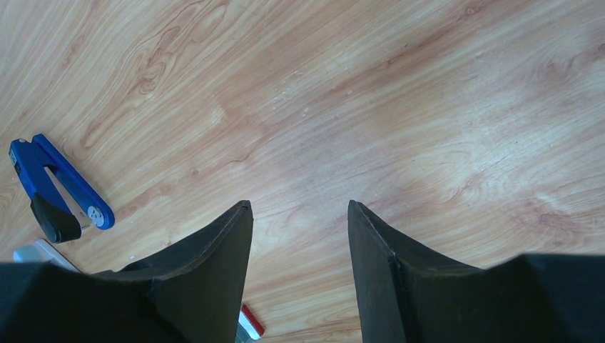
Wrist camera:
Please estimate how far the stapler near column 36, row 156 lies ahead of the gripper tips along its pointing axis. Roughly 16.6 centimeters
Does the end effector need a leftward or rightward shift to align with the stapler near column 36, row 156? Left
